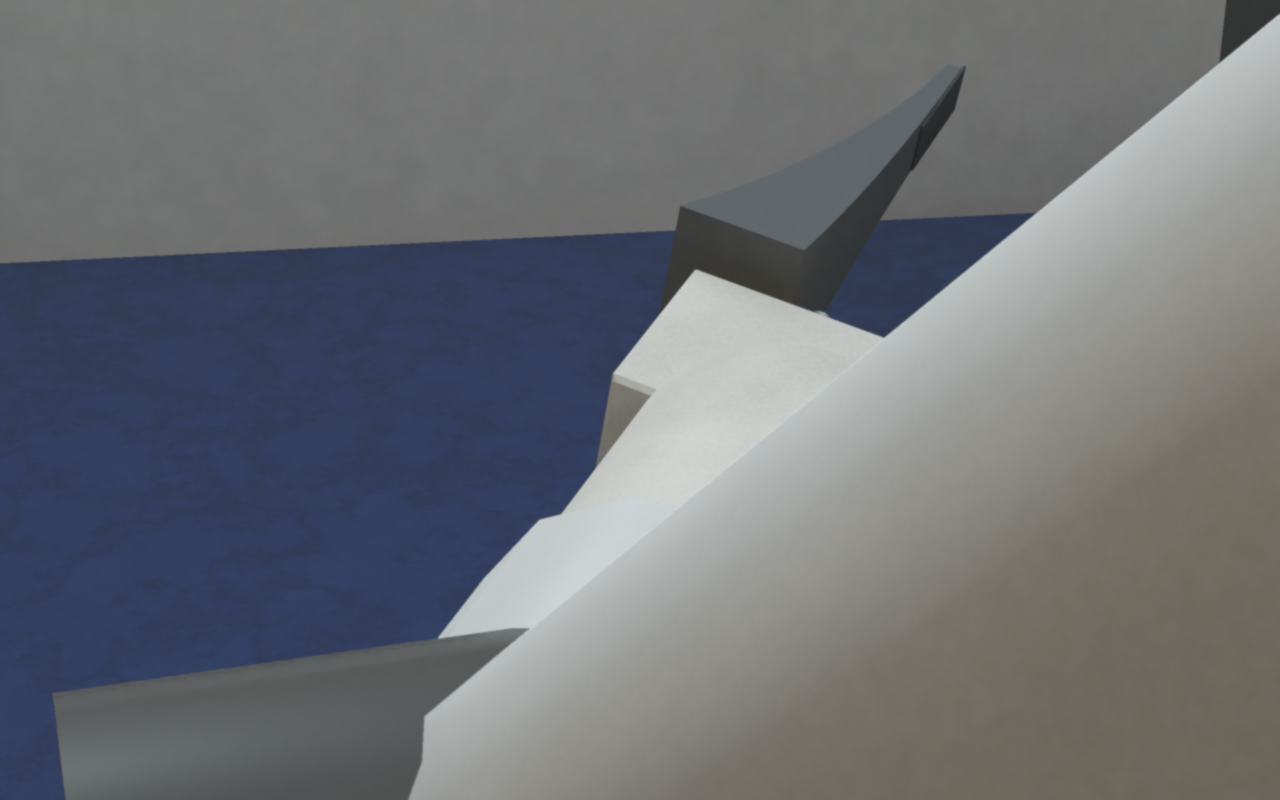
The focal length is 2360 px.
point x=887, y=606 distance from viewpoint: 0.2 m
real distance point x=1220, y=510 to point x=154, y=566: 2.2 m
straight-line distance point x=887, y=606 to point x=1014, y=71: 3.1 m
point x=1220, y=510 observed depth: 0.2 m
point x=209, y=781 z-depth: 0.3 m
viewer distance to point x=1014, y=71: 3.2 m
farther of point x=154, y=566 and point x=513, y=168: Point x=513, y=168
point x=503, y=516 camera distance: 2.5 m
